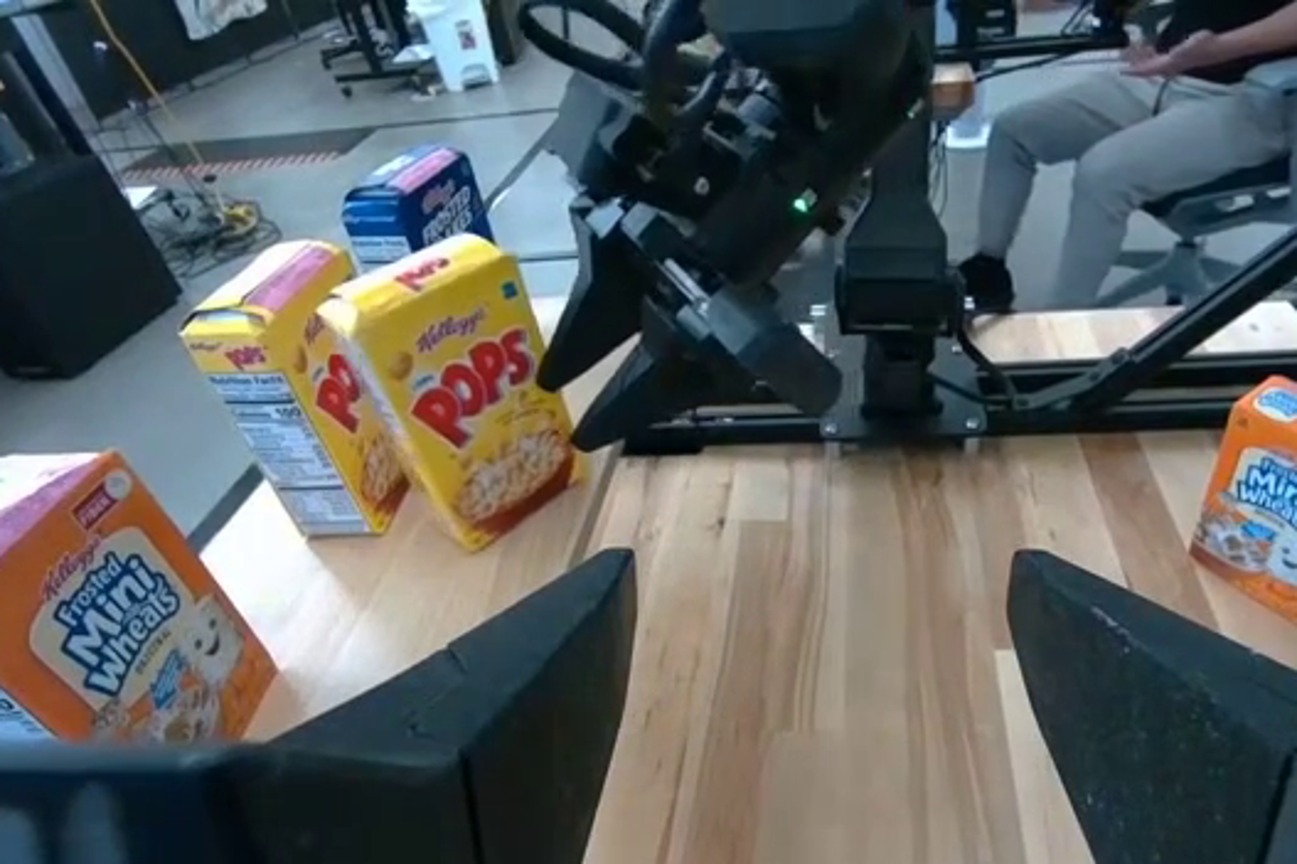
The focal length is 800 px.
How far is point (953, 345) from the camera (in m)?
0.666
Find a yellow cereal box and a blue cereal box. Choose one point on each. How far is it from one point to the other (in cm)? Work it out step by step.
Yellow cereal box: at (429, 318), depth ≈ 32.1 cm
Blue cereal box: at (414, 205), depth ≈ 42.9 cm
Offset in the image plane ≈ 9.5 cm
Depth offset = 42.9 − 32.1 = 10.8 cm
Straight-line distance = √(offset in the image plane² + depth offset²) = √(9.5² + 10.8²) = 14.4 cm
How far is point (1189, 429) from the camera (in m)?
0.612
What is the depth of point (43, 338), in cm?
268.4
